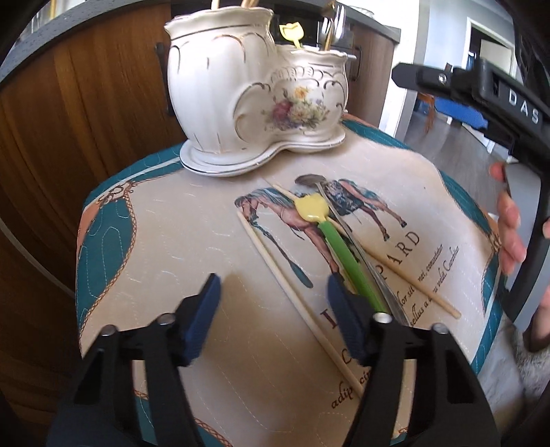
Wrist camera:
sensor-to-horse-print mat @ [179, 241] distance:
15 cm
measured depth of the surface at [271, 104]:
15 cm
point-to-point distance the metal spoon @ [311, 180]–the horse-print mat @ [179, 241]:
13 cm
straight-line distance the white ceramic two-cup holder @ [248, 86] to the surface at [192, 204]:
11 cm
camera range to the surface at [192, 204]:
17 cm
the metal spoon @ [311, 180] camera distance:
20 cm
